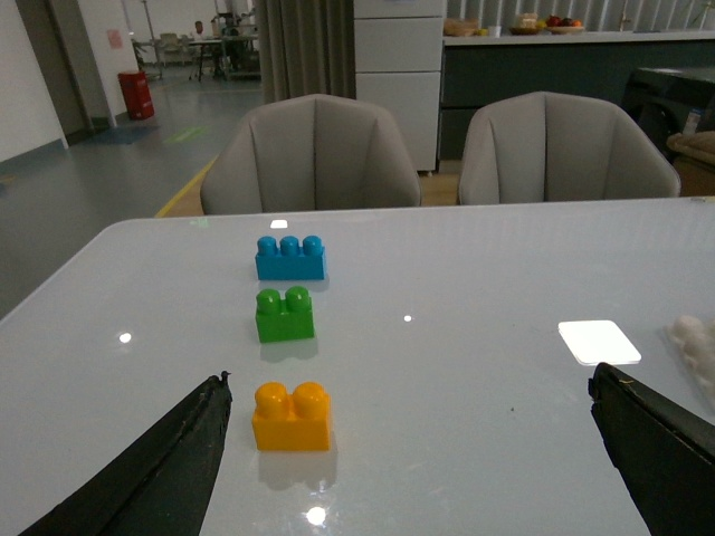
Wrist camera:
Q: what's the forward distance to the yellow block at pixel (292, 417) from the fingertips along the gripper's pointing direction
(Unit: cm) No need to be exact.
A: around 19 centimetres
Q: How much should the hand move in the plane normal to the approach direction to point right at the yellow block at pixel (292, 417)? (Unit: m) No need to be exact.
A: 0.06 metres to the left, 0.22 metres down
